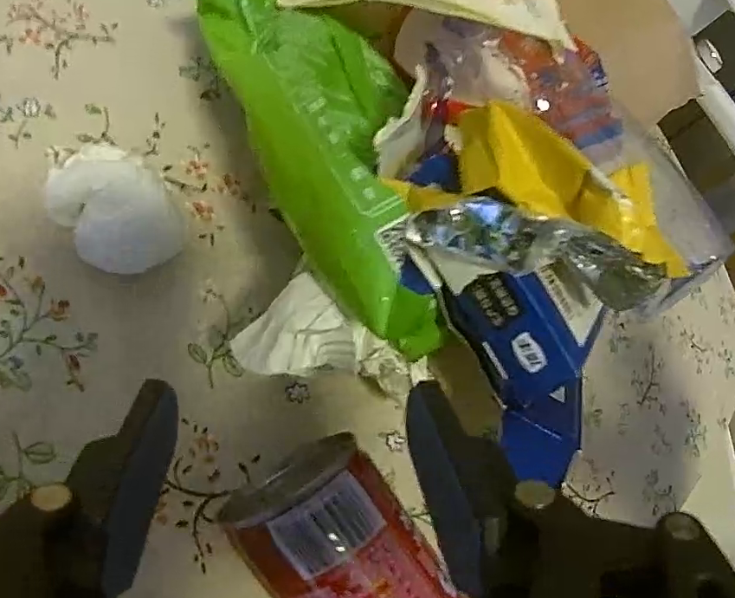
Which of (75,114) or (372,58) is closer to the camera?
(75,114)

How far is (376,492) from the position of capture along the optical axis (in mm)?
145

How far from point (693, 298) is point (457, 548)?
0.442 m

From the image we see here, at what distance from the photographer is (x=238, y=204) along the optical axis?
0.207 metres

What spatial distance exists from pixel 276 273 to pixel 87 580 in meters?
0.153

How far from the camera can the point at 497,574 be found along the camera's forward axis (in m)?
0.073

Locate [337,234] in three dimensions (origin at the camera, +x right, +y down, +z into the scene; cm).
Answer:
(-0.8, -1.7, 14.3)

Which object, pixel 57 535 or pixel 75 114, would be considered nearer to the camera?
pixel 57 535

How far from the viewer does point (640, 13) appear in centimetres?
27.0

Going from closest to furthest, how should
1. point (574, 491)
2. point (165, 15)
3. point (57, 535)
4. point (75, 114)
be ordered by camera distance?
point (57, 535) < point (75, 114) < point (165, 15) < point (574, 491)

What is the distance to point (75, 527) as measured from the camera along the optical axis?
0.068 meters

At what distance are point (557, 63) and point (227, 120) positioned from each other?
0.162m

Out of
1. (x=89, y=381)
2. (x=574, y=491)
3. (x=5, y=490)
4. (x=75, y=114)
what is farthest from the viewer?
(x=574, y=491)

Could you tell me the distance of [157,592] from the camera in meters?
0.143

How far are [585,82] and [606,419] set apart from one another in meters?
0.189

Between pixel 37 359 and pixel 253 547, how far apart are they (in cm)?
9.0

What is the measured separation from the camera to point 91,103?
183 mm

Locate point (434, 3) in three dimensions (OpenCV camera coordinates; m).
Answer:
(0.034, -0.130, 0.211)

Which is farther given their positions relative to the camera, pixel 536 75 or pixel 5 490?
pixel 536 75

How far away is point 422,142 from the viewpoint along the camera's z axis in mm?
188

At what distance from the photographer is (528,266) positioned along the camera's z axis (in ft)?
0.548

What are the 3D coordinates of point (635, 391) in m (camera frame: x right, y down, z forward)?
(0.179, 0.062, 0.319)

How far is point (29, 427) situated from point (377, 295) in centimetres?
11.4
